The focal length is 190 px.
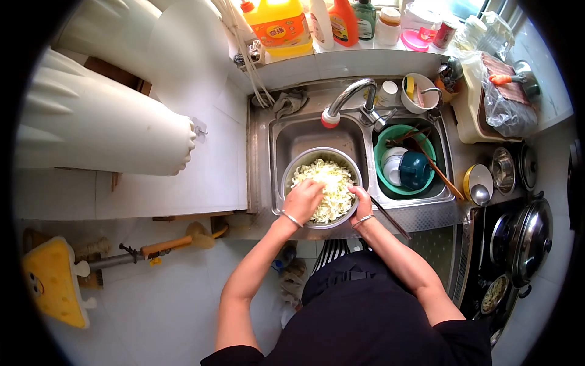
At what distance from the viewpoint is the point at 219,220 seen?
0.69m

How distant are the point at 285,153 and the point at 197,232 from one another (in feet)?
1.68

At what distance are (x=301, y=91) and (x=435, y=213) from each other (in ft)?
2.16

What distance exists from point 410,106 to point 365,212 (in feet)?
1.44

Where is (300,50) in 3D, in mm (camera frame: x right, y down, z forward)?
(6, -394, 433)

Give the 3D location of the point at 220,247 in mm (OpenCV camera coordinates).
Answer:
(-315, 244, 689)

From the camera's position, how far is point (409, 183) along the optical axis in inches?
23.54

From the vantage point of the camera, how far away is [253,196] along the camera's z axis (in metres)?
0.66

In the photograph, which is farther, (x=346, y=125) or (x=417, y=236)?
(x=417, y=236)

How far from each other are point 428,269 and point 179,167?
0.48 meters

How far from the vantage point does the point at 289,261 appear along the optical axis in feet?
3.90

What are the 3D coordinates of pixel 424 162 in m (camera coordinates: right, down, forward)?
(0.455, -0.090, 0.561)

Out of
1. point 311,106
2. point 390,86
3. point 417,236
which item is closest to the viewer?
point 390,86

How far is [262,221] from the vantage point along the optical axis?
26.78 inches

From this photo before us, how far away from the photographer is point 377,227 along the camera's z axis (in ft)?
1.28

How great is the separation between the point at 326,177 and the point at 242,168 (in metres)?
0.30

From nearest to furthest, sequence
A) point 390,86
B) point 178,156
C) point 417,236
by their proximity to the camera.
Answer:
point 178,156 < point 390,86 < point 417,236

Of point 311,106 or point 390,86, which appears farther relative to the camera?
point 311,106

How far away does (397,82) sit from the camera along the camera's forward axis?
0.53 metres

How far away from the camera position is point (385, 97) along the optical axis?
1.774 feet

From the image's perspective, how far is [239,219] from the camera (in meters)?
0.69

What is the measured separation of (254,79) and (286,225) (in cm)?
45.9
